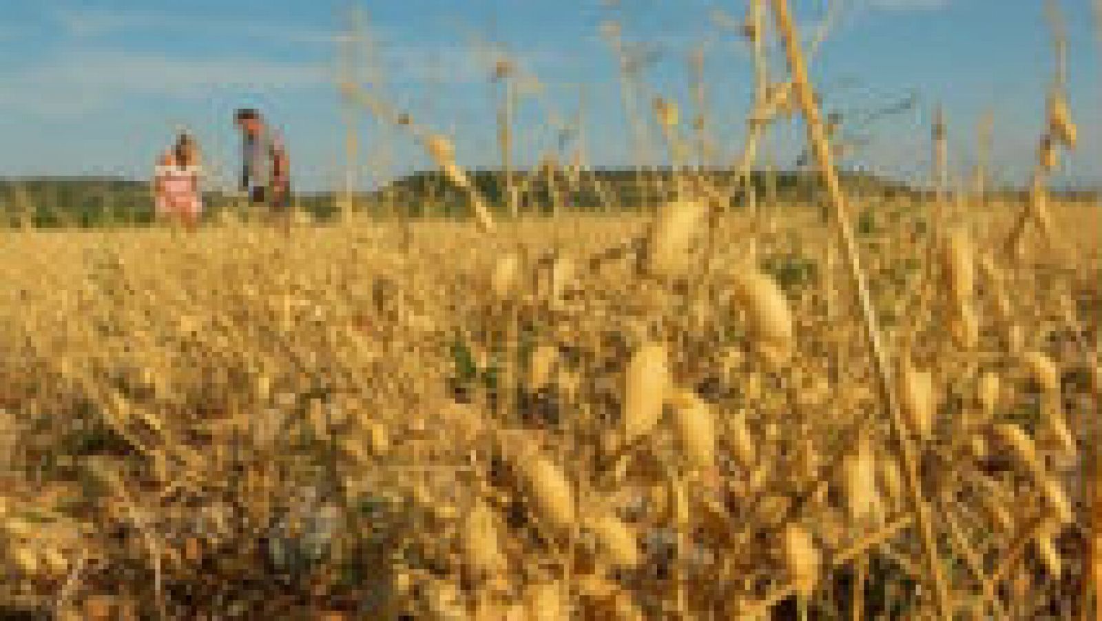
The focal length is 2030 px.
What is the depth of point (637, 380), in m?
0.48
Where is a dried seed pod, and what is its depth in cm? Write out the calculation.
Location: (645, 390)
Opposite edges: (631, 440), (655, 343)
Apparent size = √((655 − 631)² + (440 − 343)²) = 100 px
Real size ≈ 2.4 cm
Depth = focal length × real size / apparent size = 2030 × 2.4 / 100 = 48.7 cm
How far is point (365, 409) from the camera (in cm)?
68.2
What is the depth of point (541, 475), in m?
0.51
